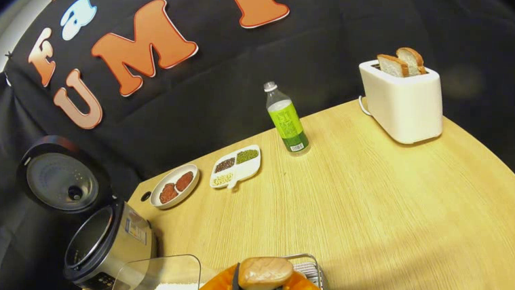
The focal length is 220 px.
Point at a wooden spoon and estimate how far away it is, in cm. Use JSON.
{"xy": [264, 274], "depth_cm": 10.8}
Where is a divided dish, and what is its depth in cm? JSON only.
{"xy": [236, 167], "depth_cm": 61.6}
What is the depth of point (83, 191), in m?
0.416
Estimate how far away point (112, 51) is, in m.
0.555
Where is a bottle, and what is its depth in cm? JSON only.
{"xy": [285, 118], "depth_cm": 47.0}
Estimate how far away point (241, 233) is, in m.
0.413
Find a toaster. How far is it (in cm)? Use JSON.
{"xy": [402, 98], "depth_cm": 29.4}
